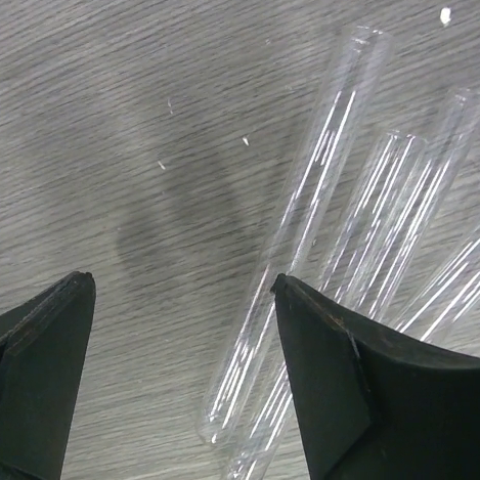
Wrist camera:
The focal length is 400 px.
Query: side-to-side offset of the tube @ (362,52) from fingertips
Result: right by 66 millimetres
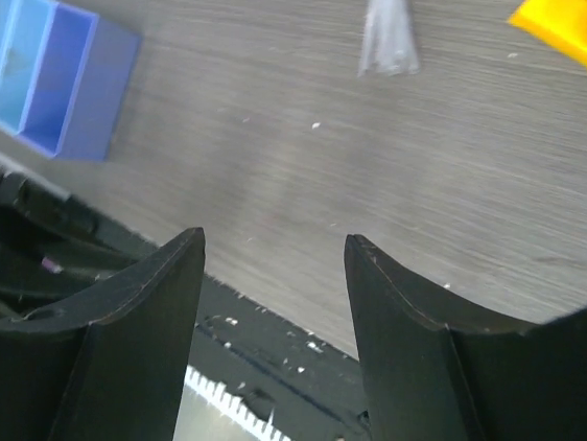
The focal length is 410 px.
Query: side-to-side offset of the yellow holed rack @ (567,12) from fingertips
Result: right by 210 millimetres
